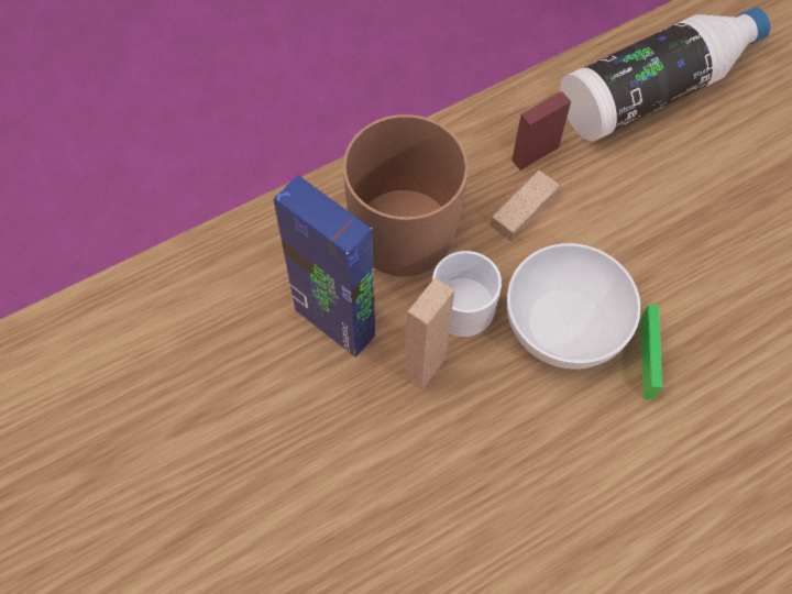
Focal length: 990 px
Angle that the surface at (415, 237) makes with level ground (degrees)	89
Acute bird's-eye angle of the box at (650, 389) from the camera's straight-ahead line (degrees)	4
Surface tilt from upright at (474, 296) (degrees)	90
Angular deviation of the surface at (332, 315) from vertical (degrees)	0
